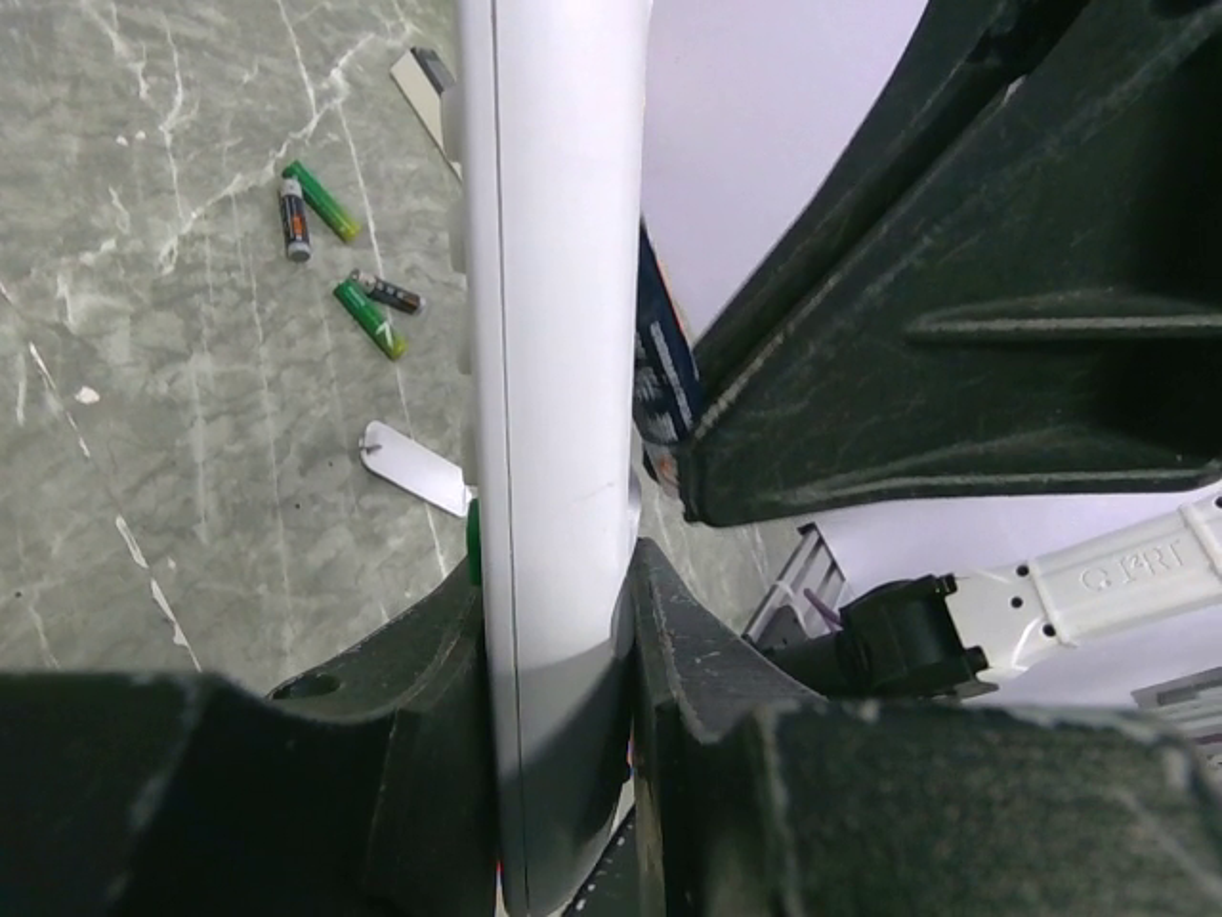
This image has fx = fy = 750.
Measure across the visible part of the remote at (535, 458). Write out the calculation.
Physical size ≈ 1.8 cm
Edge pixels: (476, 458), (629, 458)
Size in the image = 629 − 476 = 153 px
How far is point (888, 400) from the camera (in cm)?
9.8
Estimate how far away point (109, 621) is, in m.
0.218
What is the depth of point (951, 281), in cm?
9.3
